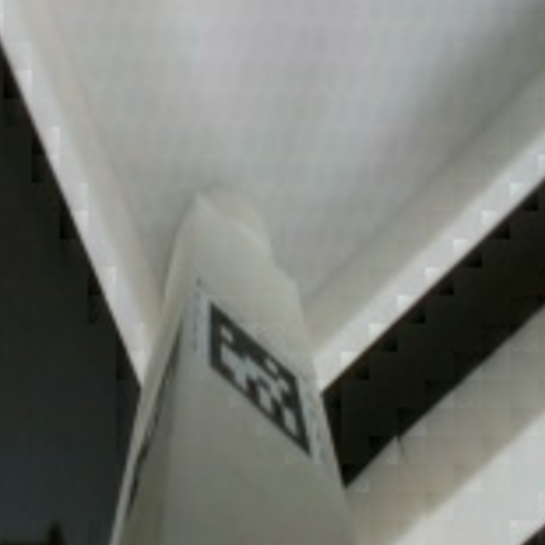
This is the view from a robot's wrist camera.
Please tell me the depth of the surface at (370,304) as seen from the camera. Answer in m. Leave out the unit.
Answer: 0.157
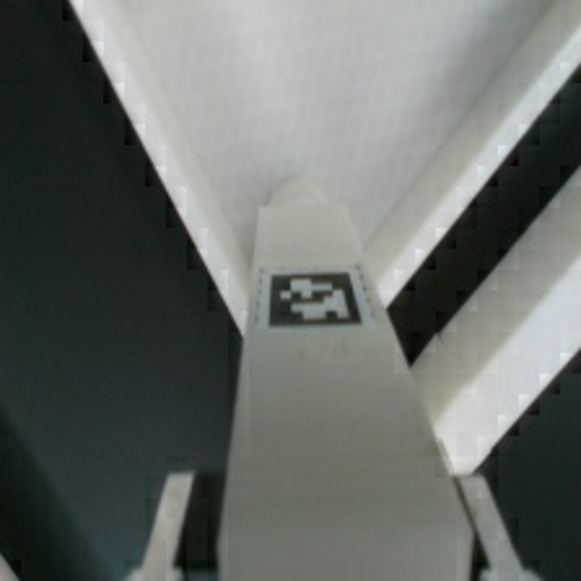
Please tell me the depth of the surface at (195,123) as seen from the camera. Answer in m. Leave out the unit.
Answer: 0.166
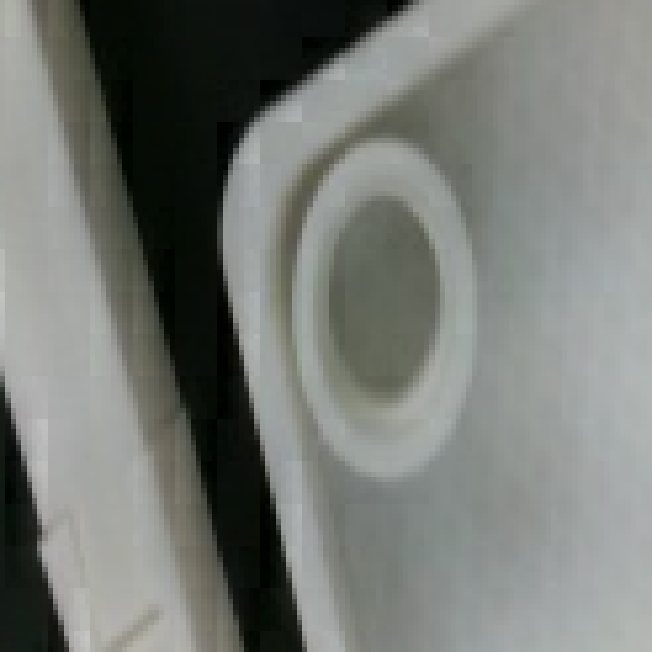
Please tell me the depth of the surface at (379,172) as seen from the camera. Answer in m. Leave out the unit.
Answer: 0.151
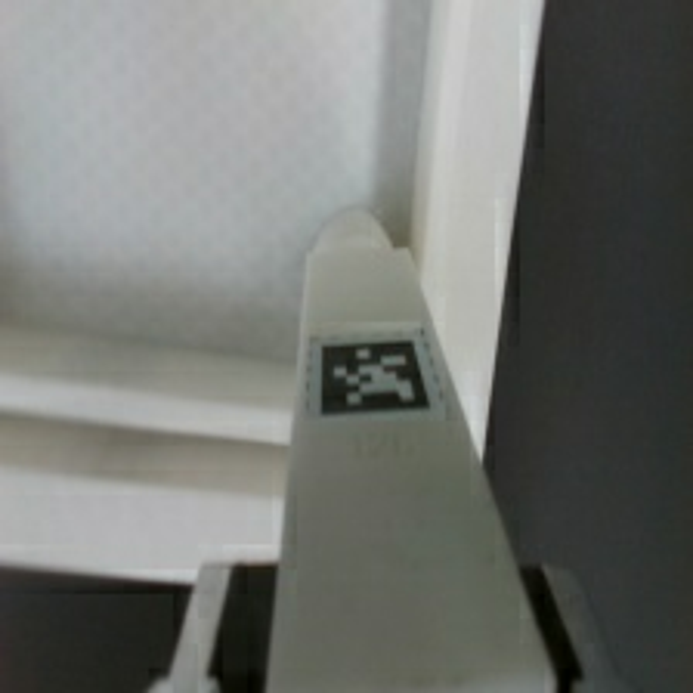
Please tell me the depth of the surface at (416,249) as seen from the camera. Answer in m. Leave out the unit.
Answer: 0.167
